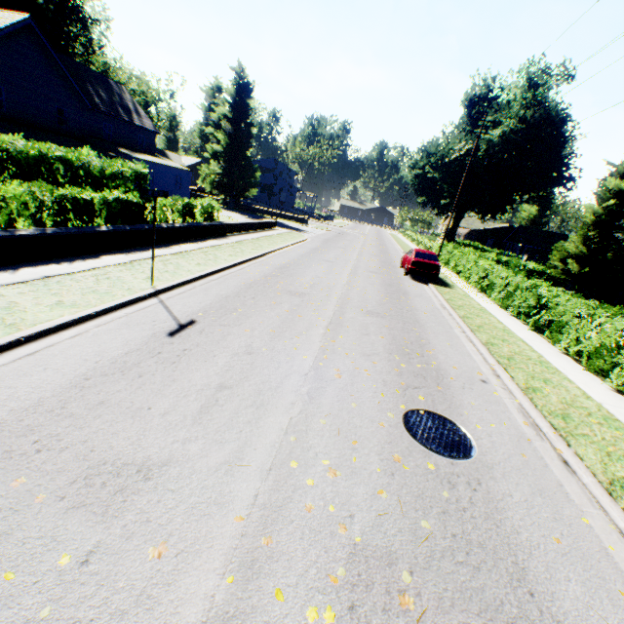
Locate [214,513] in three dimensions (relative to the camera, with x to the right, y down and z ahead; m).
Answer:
(-0.95, 1.96, 3.04)

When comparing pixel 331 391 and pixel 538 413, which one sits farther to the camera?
pixel 538 413

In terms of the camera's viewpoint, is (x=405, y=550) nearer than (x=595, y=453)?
Yes

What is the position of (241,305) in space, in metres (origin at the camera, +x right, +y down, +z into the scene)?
(-1.92, -0.17, 8.48)

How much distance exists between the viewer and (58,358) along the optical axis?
478 cm

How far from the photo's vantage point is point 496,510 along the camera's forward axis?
3799 millimetres

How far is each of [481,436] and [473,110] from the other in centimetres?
4734

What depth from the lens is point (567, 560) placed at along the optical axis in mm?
3377

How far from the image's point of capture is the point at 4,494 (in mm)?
2801

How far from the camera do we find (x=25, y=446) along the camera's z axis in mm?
3291

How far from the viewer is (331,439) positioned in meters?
4.34

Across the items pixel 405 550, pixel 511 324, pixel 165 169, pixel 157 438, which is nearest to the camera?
pixel 405 550

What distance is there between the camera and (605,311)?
33.5ft

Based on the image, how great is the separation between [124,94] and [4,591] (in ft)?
160

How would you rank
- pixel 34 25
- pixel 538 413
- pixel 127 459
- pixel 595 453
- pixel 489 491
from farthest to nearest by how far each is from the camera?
1. pixel 34 25
2. pixel 538 413
3. pixel 595 453
4. pixel 489 491
5. pixel 127 459

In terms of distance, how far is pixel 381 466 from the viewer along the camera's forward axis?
406cm

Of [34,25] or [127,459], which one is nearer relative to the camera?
[127,459]

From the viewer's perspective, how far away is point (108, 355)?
511 centimetres

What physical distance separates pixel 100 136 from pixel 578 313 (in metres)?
40.7

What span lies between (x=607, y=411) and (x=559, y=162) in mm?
52362

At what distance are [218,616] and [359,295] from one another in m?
10.5

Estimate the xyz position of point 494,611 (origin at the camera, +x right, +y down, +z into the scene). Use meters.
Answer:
(1.61, 2.64, 2.75)

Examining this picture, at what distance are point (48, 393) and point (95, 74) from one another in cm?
4475
